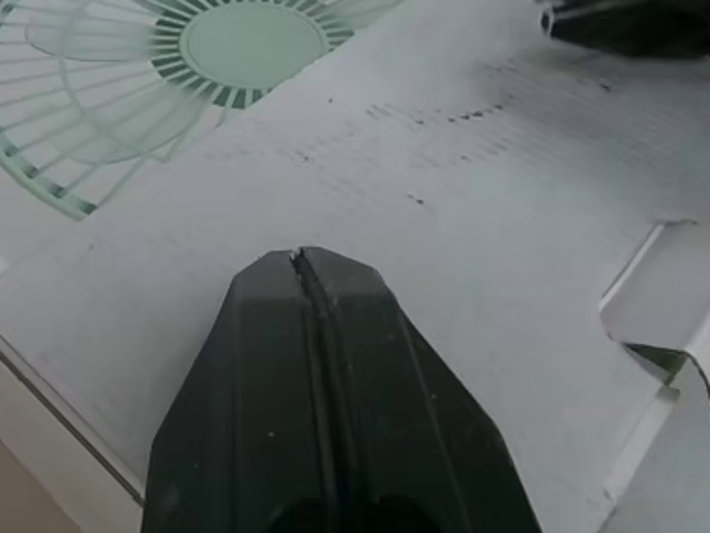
The distance between the lens and the spot at pixel 595,470 is 10 centimeters.
From the viewpoint of this photo, the spot at pixel 621,257 is 12 centimeters away.
The camera's distance to the spot at pixel 406,72 comes out to 14 centimeters.
The depth of the spot at pixel 421,12 is 16 centimeters.
The segment joining the spot at pixel 621,257 and the spot at pixel 421,12 has a length of 7 centimeters.
